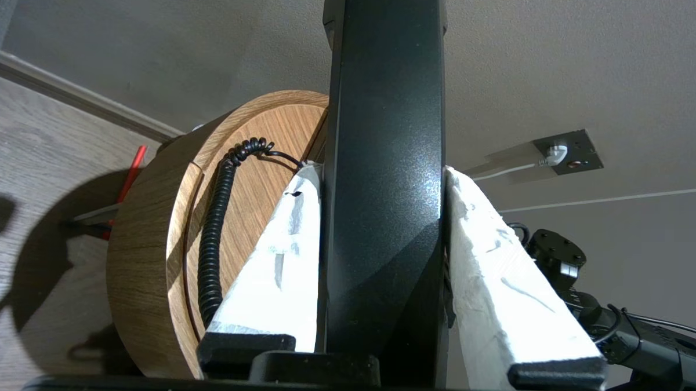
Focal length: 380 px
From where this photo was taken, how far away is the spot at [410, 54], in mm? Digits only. 108
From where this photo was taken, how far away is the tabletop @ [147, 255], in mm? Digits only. 332
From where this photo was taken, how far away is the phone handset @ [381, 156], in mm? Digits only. 102
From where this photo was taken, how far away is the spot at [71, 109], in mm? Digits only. 764
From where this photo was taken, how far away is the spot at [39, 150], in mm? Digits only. 723
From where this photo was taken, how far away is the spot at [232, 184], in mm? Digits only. 365
